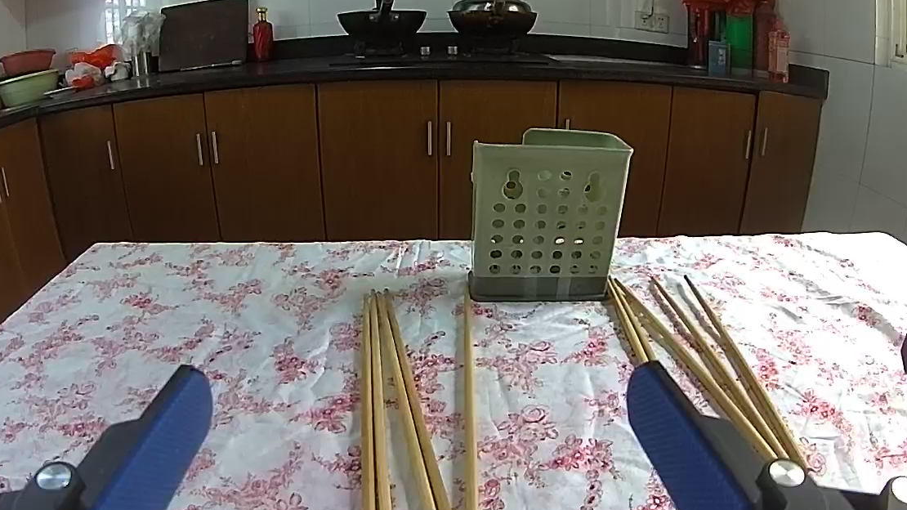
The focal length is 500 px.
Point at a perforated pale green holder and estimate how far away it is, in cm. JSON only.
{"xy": [549, 194], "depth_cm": 40.5}
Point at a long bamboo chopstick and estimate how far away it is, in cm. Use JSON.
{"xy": [404, 363], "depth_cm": 35.4}
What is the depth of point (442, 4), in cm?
191.8
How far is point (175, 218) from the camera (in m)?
1.628
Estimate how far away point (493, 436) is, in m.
0.289
